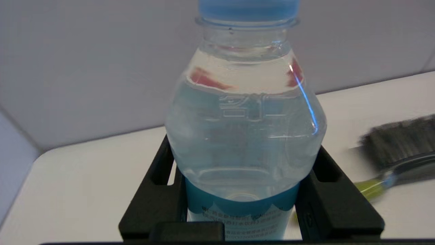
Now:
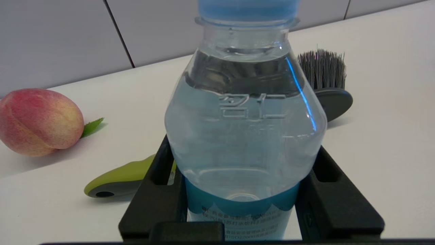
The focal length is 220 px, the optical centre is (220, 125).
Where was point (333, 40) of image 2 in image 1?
[417, 94]
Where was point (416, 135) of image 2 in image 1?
out of view
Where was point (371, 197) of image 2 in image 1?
out of view
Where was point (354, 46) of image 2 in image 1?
out of view
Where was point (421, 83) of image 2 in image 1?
out of view
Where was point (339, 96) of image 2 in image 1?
out of view
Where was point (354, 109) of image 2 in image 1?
out of view
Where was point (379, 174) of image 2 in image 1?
out of view
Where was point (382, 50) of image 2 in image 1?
out of view
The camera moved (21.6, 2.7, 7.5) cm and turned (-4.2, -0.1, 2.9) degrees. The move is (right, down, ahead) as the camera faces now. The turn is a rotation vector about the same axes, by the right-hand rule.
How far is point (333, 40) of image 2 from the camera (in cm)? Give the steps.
In image 1: (417, 94)
Lens distortion: small
With the camera's turn undone = (417, 94) rotated by (4.2, 0.1, -2.9) degrees = (418, 67)
Disparity in x = 418 - 333 = 85 px
Pixels from centre = 418 - 220 = 198 px
Depth = (focal length * move right - pixels from centre * move ahead) / disparity = (220 * 21.6 - 198 * 7.5) / 85 = (4752 - 1485) / 85 = 3267 / 85 = 38.4 cm
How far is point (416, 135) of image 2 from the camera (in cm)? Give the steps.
In image 1: out of view, so can't triangulate
Depth ~ 22.8 cm
